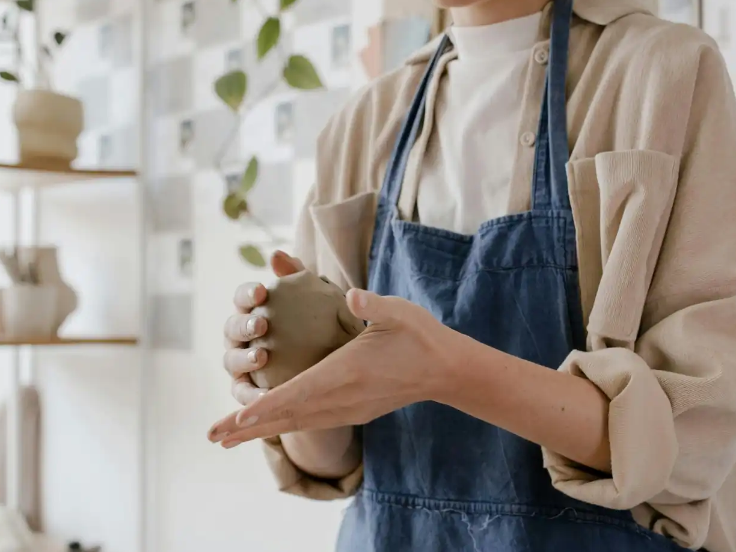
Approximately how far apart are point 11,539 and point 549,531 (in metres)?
1.82

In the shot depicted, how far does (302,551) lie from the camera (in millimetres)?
2094

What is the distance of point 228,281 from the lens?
2334mm

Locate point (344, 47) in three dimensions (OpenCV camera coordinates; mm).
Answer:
(-49, -476, 2044)

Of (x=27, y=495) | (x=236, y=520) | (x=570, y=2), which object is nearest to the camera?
(x=570, y=2)

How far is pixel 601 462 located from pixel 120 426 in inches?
82.6

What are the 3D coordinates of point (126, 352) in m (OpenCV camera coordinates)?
(-0.65, 0.20, 2.65)

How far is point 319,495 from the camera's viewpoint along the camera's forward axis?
1.01m

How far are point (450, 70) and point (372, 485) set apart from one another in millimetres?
427

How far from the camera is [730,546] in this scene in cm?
84

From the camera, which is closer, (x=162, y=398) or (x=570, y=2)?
(x=570, y=2)

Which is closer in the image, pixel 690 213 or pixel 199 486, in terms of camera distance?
pixel 690 213

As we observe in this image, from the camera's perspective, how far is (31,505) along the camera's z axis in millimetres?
2811

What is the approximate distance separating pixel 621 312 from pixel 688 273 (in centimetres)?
6

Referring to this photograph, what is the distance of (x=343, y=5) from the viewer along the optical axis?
80.6 inches

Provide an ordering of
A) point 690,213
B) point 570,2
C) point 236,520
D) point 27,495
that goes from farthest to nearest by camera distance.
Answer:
point 27,495, point 236,520, point 570,2, point 690,213

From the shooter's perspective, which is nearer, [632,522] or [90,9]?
[632,522]

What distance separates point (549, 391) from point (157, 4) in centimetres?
216

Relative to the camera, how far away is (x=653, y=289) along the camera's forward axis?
0.80 metres

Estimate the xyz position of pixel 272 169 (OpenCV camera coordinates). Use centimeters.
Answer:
(-21, -24, 220)

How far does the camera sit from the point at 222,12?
7.76 feet

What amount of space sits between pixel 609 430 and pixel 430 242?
260 millimetres

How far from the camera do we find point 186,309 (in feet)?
8.14
